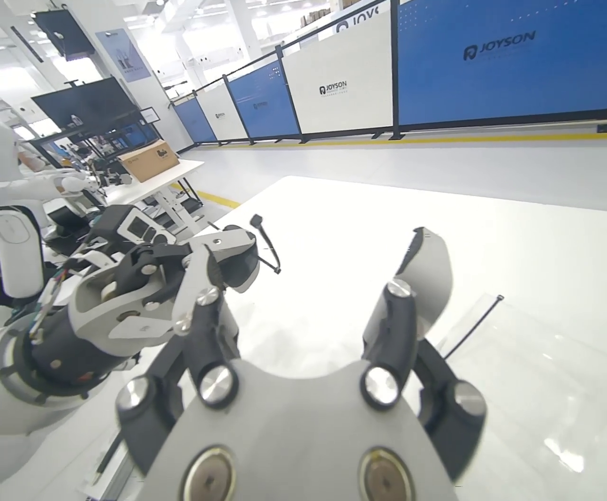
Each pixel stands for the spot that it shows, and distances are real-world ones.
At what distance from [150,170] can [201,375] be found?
1.807 meters

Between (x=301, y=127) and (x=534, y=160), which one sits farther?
(x=301, y=127)

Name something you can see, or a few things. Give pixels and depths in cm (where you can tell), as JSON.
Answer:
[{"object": "cardboard box", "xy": [148, 160], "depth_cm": 139.7}, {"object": "wall poster", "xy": [124, 52], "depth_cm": 311.2}, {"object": "zip tie", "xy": [256, 220]}, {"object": "side desk", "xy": [185, 166], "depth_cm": 146.2}]

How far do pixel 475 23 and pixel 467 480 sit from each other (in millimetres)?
2231

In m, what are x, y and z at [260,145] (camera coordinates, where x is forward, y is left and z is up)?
(3.396, 0.920, 1.451)

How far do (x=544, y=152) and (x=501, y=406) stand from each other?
1.880 m

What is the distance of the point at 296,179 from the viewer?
678 mm

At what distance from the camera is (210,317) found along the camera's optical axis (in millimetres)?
77

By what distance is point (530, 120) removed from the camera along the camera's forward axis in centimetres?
155.2

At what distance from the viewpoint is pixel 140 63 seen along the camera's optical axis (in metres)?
3.304

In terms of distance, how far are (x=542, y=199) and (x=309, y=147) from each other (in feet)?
7.244

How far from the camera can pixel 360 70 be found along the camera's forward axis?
200.5cm

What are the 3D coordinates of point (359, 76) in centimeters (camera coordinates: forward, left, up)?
(204.4, -41.1, 154.2)

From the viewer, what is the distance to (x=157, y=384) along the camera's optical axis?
68 millimetres

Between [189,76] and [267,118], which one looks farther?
[189,76]

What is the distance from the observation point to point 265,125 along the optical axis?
3205mm

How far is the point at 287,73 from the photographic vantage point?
2.477 meters
